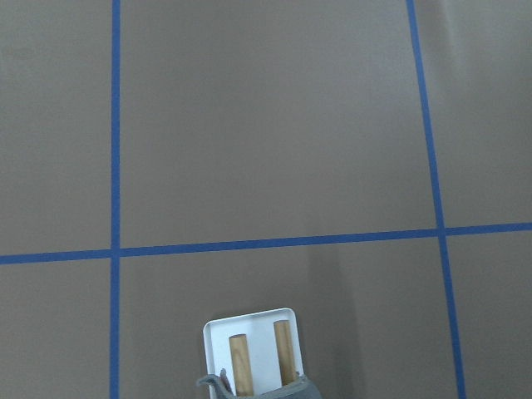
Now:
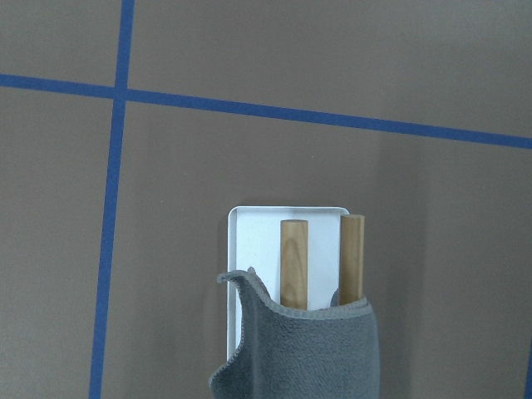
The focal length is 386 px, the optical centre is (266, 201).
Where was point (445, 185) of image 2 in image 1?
[362, 277]
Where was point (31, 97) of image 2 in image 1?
[50, 267]
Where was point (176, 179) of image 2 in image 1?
[162, 308]
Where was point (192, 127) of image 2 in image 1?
[169, 267]
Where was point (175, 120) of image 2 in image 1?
[156, 264]
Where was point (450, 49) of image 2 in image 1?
[345, 180]
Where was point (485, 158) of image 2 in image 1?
[387, 251]
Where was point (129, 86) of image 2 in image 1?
[121, 246]
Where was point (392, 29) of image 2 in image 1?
[301, 174]
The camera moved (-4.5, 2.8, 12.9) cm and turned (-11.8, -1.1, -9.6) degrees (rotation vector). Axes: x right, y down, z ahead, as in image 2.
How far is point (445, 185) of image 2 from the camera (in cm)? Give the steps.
Same point in image 1: (362, 277)
Lens distortion: small
Corrected for the turn = (362, 277) rotated by (11.8, 1.1, 9.6) degrees = (360, 212)
Parallax in x = 360 - 445 = -85 px
Pixels from centre = 360 - 266 = 94 px
Depth = (focal length * move right - pixels from centre * move ahead) / parallax = (386 * (-4.5) - 94 * 12.9) / (-85) = (-1737 - 1212.6) / (-85) = -2949.6 / (-85) = 34.7 cm
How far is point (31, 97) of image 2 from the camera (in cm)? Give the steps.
Same point in image 1: (50, 267)
Lens distortion: small
Corrected for the turn = (50, 267) rotated by (11.8, 1.1, 9.6) degrees = (59, 151)
Parallax in y = 151 - 97 = 54 px
Pixels from centre = 151 - 201 = -50 px
Depth = (focal length * move down - pixels from centre * move ahead) / parallax = (386 * 2.8 - (-50) * 12.9) / 54 = (1080.8 - (-645)) / 54 = 1725.8 / 54 = 32.0 cm
